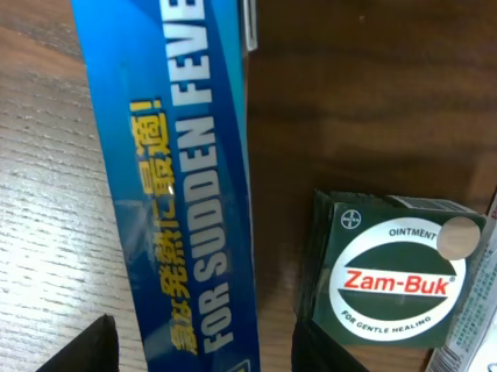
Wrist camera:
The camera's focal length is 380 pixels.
Prompt: Is it false that the green pack sits right of the photo's centre?
Response: No

Prompt: If the photo were rotated 360 degrees, which side would the green pack end up on, left or right?
Response: Right

